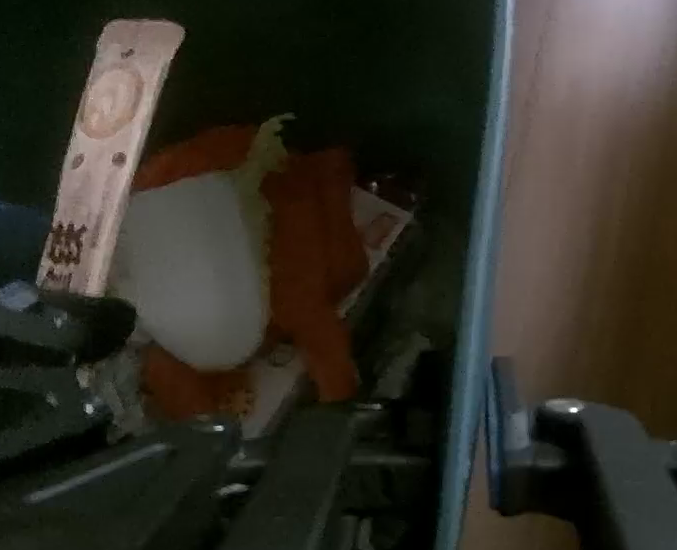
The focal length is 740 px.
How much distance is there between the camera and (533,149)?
41.6 cm

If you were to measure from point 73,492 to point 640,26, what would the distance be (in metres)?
0.45

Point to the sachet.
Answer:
(106, 156)

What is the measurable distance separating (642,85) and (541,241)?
121 millimetres

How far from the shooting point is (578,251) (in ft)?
1.33

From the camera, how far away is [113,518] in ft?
0.23

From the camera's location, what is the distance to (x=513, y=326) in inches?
15.69

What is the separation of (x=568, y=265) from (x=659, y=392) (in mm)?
90

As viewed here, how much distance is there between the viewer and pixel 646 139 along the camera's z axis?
0.41 metres

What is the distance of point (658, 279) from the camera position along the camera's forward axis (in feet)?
1.31

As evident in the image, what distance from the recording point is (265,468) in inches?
3.33

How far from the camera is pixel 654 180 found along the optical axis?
0.41m

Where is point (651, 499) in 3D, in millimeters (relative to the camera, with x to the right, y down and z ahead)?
(31, 24, 71)

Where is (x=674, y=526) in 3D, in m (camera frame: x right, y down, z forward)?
(0.031, 0.025, 0.064)
